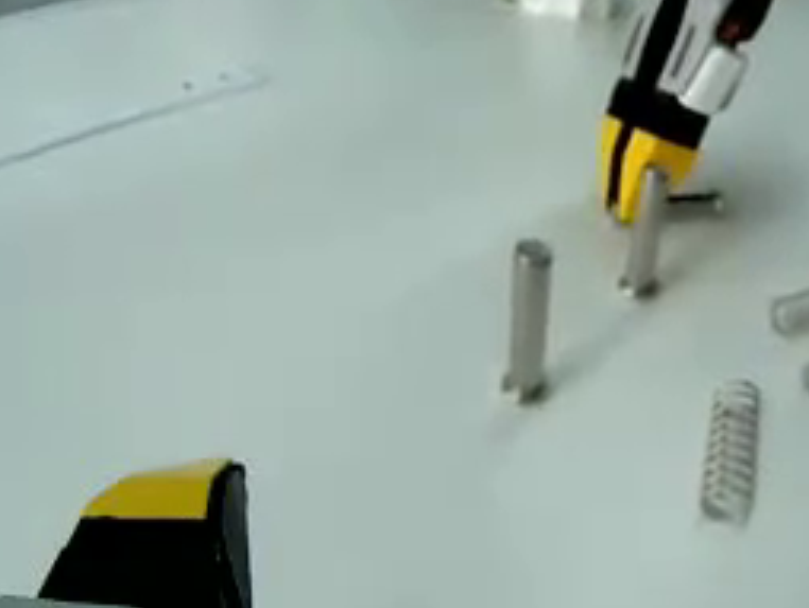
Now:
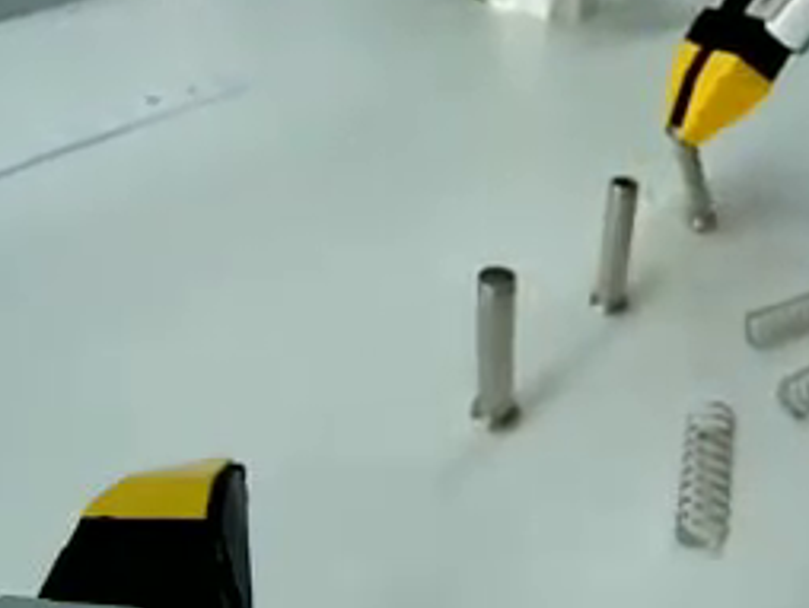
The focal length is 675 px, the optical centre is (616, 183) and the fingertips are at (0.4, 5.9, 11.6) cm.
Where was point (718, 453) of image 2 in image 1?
[743, 430]
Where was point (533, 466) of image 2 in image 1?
[558, 445]
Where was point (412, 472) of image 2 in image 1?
[435, 451]
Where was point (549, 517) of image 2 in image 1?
[574, 492]
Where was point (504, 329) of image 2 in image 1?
[539, 302]
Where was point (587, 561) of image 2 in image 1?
[610, 537]
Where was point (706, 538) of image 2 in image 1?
[730, 511]
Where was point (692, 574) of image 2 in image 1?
[711, 558]
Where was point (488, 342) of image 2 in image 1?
[523, 314]
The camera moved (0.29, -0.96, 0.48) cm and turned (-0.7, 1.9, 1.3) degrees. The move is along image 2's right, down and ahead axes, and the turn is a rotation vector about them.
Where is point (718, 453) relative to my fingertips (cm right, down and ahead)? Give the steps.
Same point in image 1: (743, 430)
Lens distortion: too large to triangulate
Estimated depth ≈ 20.6 cm
Right of the camera ≈ 3.3 cm
Down from the camera ≈ 8.8 cm
Offset = (right, down, depth) − fingertips = (3.3, 8.8, 20.6) − (0.4, 5.9, 11.6) = (2.9, 2.9, 9.0) cm
Between the fingers? no
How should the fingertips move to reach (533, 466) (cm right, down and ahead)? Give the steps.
Same point in image 1: (558, 445)
Lens distortion: too large to triangulate
Estimated depth ≈ 20.0 cm
Right of the camera ≈ -2.6 cm
Down from the camera ≈ 9.0 cm
Offset = (right, down, depth) − fingertips = (-2.6, 9.0, 20.0) − (0.4, 5.9, 11.6) = (-3.0, 3.1, 8.4) cm
Between the fingers? no
